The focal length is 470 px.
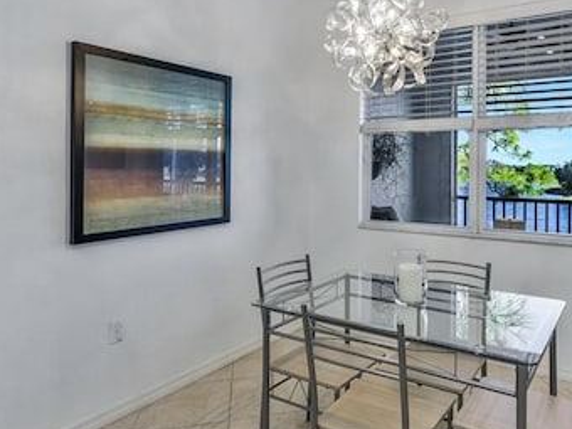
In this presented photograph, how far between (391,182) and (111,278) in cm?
216

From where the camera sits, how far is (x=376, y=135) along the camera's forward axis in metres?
3.89

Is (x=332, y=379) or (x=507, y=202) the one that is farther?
(x=507, y=202)

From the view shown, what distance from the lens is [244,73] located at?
11.3 feet

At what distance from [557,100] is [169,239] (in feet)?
8.90

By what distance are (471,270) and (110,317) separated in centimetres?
234

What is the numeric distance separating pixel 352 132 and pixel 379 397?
2.46 meters

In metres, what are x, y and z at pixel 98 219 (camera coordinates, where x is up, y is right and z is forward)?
(-0.01, -0.95, 2.70)

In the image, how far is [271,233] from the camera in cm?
386

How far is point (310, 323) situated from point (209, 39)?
2156 millimetres

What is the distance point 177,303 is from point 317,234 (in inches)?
55.9

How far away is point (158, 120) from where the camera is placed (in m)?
2.91

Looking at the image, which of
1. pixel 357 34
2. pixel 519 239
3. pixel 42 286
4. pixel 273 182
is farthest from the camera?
pixel 273 182

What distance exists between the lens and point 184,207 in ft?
10.3

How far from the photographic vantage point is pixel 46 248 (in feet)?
8.37

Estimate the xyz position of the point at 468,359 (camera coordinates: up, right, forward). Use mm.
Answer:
(-728, 931, 2333)

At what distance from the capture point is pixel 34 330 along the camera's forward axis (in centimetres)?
255

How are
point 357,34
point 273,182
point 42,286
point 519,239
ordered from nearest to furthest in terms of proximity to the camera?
1. point 357,34
2. point 42,286
3. point 519,239
4. point 273,182

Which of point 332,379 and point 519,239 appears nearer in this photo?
point 332,379

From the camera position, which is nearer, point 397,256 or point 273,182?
point 397,256

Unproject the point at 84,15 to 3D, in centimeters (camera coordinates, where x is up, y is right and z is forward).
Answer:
(104, -101, 254)

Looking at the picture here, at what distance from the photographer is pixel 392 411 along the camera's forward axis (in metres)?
1.87

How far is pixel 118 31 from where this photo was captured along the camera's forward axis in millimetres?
2686
